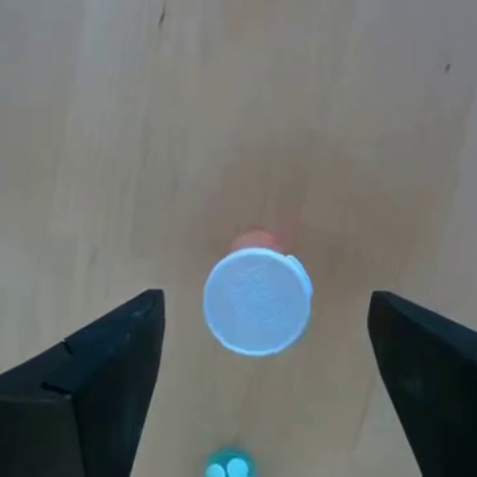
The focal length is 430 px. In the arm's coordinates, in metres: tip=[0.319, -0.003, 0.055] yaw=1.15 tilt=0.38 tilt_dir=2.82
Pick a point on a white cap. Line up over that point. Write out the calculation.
White cap: at (256, 304)
Spot straight below the gripper: (264, 316)
Error right in the picture ≈ -0.003 m
Error up in the picture ≈ 0.004 m
Picture right, in the arm's axes = (cos(yaw), sin(yaw)) = (cos(1.15), sin(1.15)) = (0.408, 0.913)
Picture up, in the arm's axes = (-sin(yaw), cos(yaw)) = (-0.913, 0.408)
Move = error right × picture right + error up × picture up = -0.003 × (0.408, 0.913) + 0.004 × (-0.913, 0.408) = (-0.005, -0.001) m
New position = tip + move = (0.319, -0.003) + (-0.005, -0.001) = (0.314, -0.004) m
Length of the move = √((-0.005)² + (-0.001)²) = 0.005 m
Already lined up (within 0.02 m)? 0.005 < 0.02, so yes
